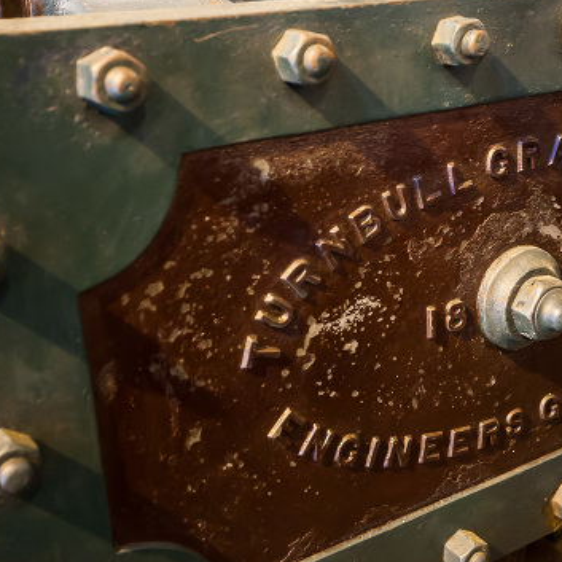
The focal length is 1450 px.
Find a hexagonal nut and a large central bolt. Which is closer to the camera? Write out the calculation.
Hexagonal nut: pixel (112, 81), depth ≈ 80.8 cm
Large central bolt: pixel (524, 300), depth ≈ 99.1 cm
Depths: 80.8 < 99.1
Closer to the camera: hexagonal nut
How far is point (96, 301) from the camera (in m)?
0.847
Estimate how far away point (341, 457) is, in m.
0.972
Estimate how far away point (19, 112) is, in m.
0.801
